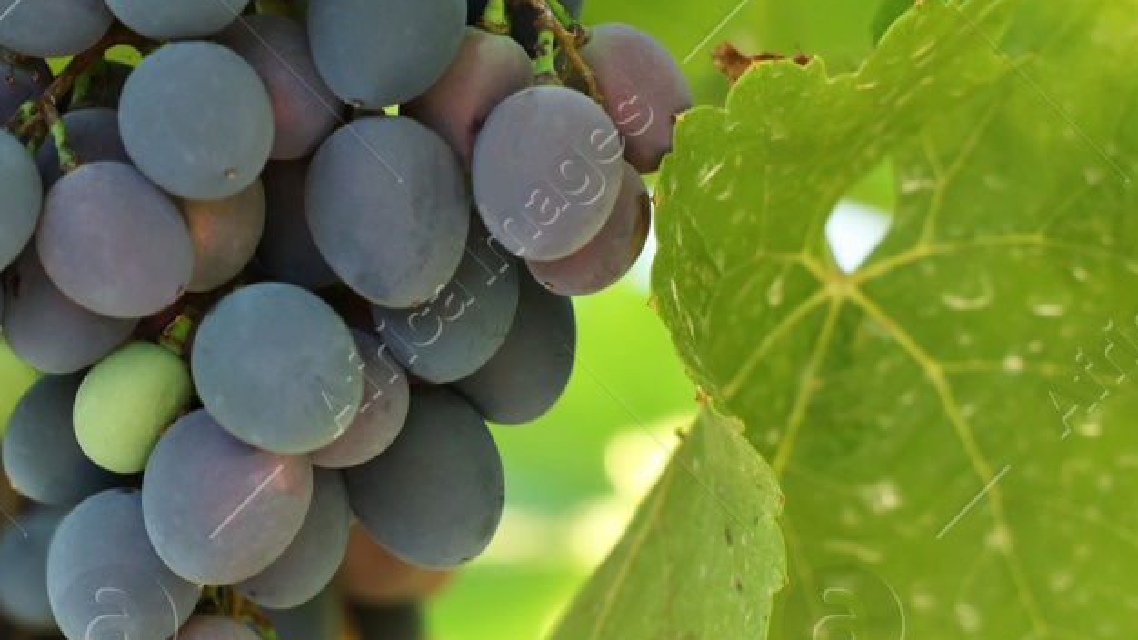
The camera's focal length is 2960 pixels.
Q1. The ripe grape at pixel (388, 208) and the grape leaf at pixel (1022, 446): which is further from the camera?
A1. The grape leaf.

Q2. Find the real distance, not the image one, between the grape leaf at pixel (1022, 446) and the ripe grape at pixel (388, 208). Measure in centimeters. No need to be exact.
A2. 9 cm.

